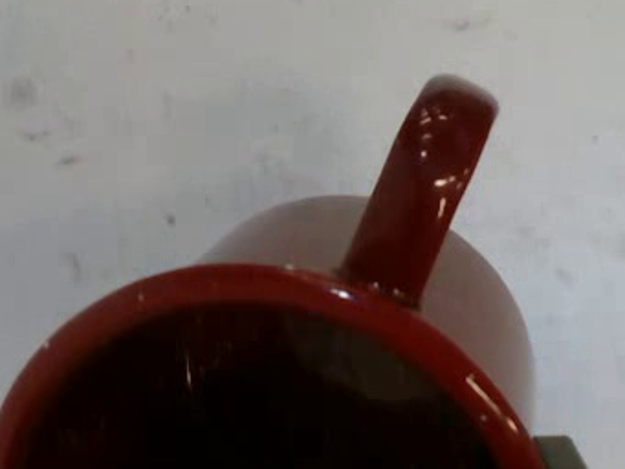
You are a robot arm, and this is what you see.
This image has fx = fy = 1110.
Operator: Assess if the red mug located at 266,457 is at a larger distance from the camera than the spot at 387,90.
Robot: No
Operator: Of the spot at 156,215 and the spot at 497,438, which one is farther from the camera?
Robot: The spot at 156,215
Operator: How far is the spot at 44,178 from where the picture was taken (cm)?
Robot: Around 32.4 cm
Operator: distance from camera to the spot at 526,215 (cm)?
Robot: Around 30.0 cm
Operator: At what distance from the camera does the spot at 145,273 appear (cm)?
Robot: Around 31.2 cm
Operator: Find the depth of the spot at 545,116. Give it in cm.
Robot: Around 30.6 cm
